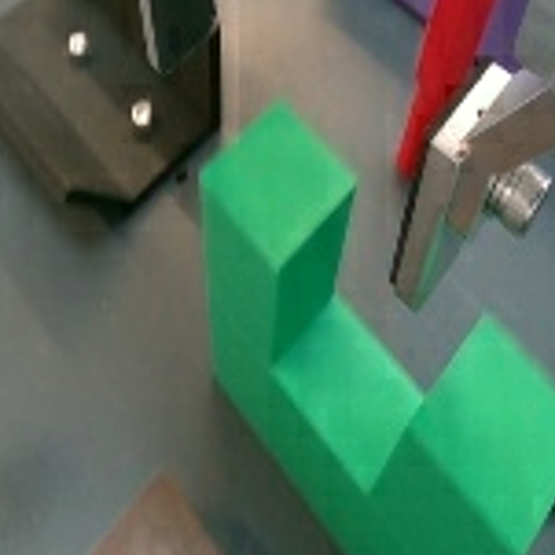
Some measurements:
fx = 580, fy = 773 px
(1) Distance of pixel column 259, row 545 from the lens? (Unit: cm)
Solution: The depth is 21.1cm.
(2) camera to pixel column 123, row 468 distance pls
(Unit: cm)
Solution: Roughly 21.9cm from the viewpoint.
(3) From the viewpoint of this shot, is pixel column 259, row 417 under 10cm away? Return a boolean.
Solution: False
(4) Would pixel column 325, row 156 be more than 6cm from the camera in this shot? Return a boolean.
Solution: True
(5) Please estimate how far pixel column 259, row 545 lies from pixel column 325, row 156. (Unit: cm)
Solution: ~11.5cm
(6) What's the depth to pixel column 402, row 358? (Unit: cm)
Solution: Estimated at 24.4cm.
